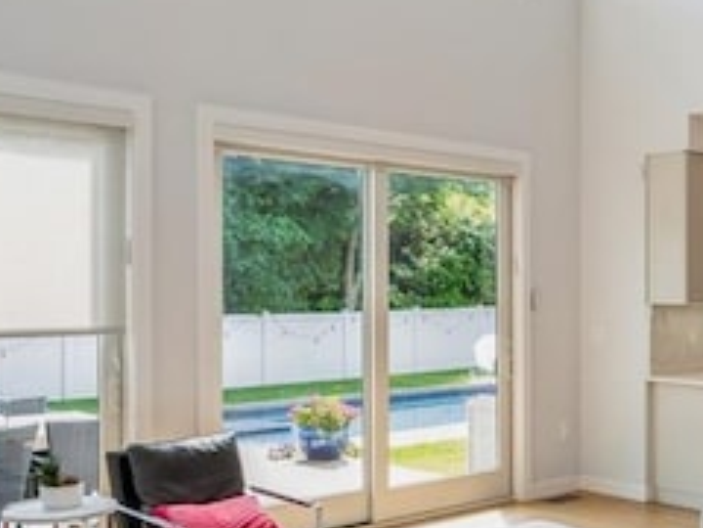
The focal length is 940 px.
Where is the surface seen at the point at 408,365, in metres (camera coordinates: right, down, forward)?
(0.39, 0.66, 6.11)

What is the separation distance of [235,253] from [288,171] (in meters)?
0.61

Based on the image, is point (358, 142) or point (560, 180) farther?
point (560, 180)

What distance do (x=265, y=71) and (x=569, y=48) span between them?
8.82 feet

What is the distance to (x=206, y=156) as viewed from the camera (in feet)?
17.0

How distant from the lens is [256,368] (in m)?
5.47

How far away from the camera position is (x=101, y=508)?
4.17 meters

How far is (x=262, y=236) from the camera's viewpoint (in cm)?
551

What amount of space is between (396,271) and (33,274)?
7.37ft

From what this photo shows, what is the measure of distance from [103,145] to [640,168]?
146 inches

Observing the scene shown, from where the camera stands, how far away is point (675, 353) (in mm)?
6783

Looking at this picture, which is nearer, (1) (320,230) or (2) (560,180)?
(1) (320,230)

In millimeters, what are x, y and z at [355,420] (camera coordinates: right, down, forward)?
(47, 984, 5903)

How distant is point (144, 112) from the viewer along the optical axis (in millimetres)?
4979

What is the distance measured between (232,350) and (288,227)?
791 millimetres

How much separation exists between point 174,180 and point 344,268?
1.25m

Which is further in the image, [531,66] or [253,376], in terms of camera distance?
[531,66]

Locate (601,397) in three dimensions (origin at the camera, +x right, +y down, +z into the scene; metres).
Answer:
(1.88, 1.00, 6.84)

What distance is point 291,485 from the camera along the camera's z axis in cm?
563

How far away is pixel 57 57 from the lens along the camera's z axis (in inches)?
187

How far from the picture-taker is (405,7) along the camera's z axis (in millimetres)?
6055
